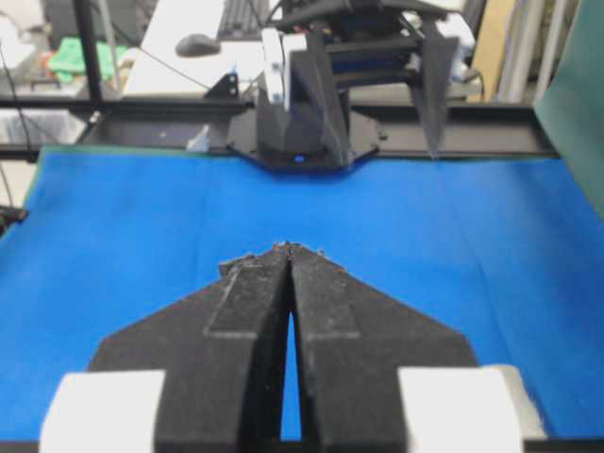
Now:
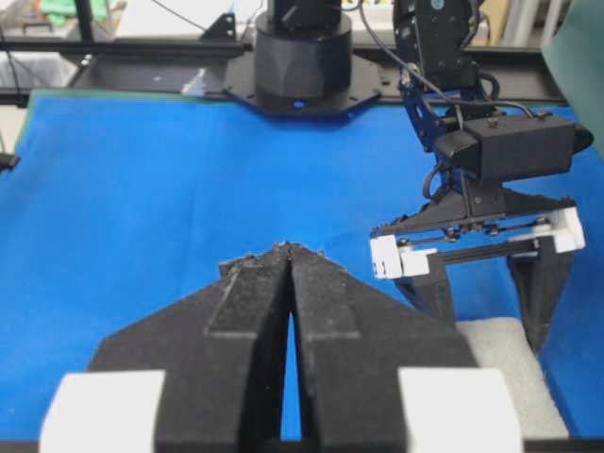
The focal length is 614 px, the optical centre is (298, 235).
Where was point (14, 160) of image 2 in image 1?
[23, 214]
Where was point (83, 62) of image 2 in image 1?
[91, 119]
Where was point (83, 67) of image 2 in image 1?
[91, 124]
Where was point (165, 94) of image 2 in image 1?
[170, 150]
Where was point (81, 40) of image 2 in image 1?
[90, 99]
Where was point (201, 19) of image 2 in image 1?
[205, 79]
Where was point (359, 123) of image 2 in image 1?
[358, 176]
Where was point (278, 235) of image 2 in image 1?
hidden
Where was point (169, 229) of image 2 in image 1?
[172, 279]
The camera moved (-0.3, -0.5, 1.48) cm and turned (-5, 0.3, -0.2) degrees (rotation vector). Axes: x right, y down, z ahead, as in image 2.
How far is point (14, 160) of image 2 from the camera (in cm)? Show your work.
Match in image 1: (23, 214)
Lens distortion: small
Without the rotation = (23, 214) rotated by (5, -0.3, 0.2) degrees = (17, 159)
Parallax in x = 17 - 14 = 3 px, too small to triangulate
Depth by eye ≈ 66.0 cm
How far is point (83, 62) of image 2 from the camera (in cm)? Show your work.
Match in image 1: (91, 119)
Lens distortion: small
Without the rotation = (91, 119) rotated by (5, -0.3, 0.2) degrees = (84, 61)
Parallax in x = 84 - 83 = 1 px, too small to triangulate
Depth by eye ≈ 88.7 cm
